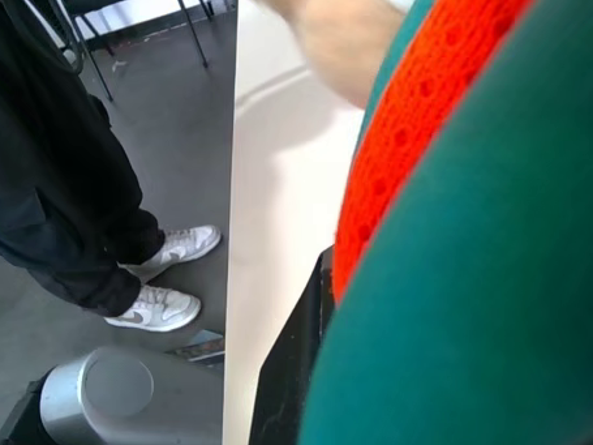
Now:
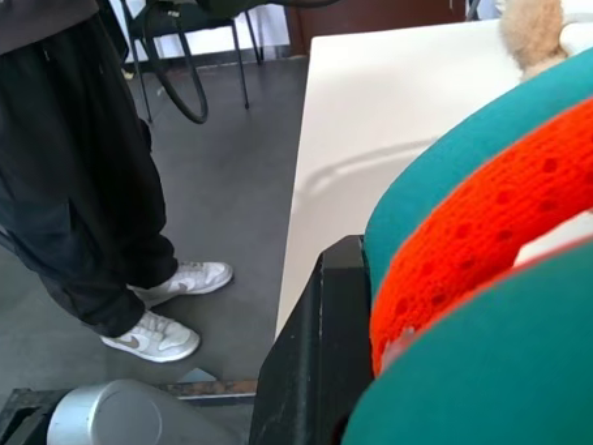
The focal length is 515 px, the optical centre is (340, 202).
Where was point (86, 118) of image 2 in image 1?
[33, 103]
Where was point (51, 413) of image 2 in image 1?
[40, 389]
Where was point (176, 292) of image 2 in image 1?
[169, 263]
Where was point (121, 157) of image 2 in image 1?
[80, 137]
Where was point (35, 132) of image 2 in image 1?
out of view
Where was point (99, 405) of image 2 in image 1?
[85, 372]
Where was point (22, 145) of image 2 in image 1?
out of view
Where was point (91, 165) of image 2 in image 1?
[51, 150]
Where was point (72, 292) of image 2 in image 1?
[63, 281]
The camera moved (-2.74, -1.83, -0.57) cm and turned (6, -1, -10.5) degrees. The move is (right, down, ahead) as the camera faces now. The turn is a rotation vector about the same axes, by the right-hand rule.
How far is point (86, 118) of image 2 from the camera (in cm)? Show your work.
Same point in image 1: (33, 103)
Lens distortion: small
Without the rotation = (33, 103) rotated by (-6, 1, 10.5) degrees = (68, 107)
Shift in x = 68 − 86 = -18 px
Pixels from centre = 68 − 340 = -272 px
Depth = (focal length × move right − pixels from centre × move ahead) ÷ shift = (515 × (-2.74) − (-272) × (-0.57)) ÷ (-18) = (-1411.1 − 155.04) ÷ (-18) = -1566.14 ÷ (-18) = 87.0 cm
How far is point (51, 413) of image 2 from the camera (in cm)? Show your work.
Same point in image 1: (40, 389)
Lens distortion: small
Without the rotation = (40, 389) rotated by (-6, 1, 10.5) degrees = (6, 390)
Shift in x = 6 − 51 = -45 px
Pixels from centre = 6 − 340 = -334 px
Depth = (focal length × move right − pixels from centre × move ahead) ÷ shift = (515 × (-2.74) − (-334) × (-0.57)) ÷ (-45) = (-1411.1 − 190.38) ÷ (-45) = -1601.48 ÷ (-45) = 35.6 cm
